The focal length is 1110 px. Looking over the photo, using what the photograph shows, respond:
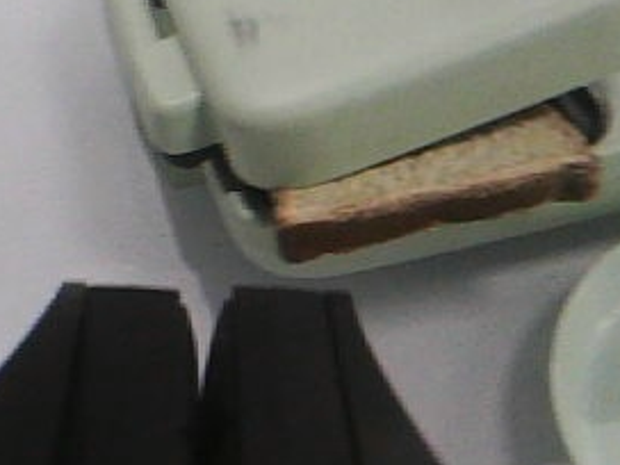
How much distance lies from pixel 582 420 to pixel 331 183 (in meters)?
0.113

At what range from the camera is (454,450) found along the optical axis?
39.0cm

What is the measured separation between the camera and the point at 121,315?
10.8 cm

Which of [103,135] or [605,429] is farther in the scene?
[103,135]

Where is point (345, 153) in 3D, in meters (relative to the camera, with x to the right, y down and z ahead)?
(0.012, -0.026, 0.371)

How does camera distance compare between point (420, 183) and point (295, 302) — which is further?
point (420, 183)

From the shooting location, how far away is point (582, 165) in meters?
0.372

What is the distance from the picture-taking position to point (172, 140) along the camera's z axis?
39.5 cm

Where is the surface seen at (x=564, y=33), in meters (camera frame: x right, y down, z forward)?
(0.083, -0.065, 0.371)

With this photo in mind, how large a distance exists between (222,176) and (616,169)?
141 millimetres

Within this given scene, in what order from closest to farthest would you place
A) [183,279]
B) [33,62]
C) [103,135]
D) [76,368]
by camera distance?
1. [76,368]
2. [183,279]
3. [103,135]
4. [33,62]

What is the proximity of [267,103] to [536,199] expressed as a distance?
0.094m

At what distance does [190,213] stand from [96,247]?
0.043 m

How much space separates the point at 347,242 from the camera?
0.369 metres

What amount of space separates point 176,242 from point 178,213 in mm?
19

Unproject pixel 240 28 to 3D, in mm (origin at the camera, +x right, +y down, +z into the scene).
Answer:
(-25, -73, 395)

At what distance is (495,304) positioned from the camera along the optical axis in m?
0.435

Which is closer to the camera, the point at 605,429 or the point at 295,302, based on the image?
the point at 295,302

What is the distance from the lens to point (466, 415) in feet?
1.311

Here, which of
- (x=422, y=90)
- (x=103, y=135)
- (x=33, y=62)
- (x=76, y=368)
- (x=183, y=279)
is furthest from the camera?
(x=33, y=62)

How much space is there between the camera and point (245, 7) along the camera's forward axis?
403 millimetres

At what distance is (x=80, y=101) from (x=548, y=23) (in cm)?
26.0

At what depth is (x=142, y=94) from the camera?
41.2 centimetres
